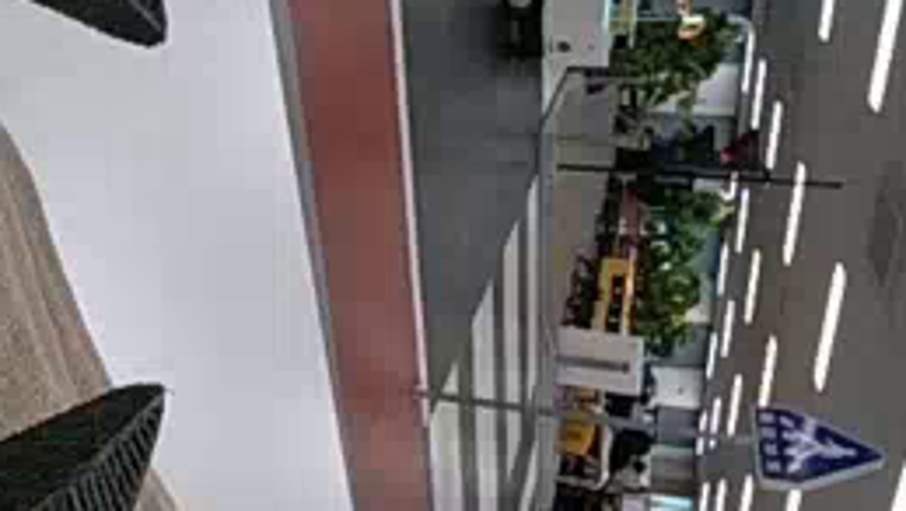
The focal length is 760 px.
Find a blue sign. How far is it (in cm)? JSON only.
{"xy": [813, 456], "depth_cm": 302.5}
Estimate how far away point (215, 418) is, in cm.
44.2
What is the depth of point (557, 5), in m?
4.957
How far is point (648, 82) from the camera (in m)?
8.792
